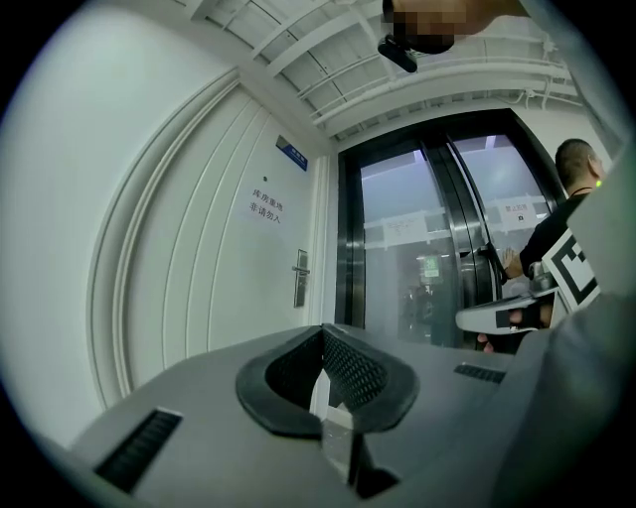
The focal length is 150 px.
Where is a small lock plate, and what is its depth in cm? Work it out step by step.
Pixel: (300, 279)
Edges: (300, 249), (302, 305)
Apparent span = sqrt((302 - 300)^2 + (305 - 249)^2) = 56 px
Physical span ≈ 33.2 cm
Distance = focal length * physical span / apparent span = 150 * 33.2 / 56 = 88.9 cm
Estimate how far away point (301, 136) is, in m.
0.974
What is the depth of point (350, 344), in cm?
7.7
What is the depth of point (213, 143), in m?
0.494
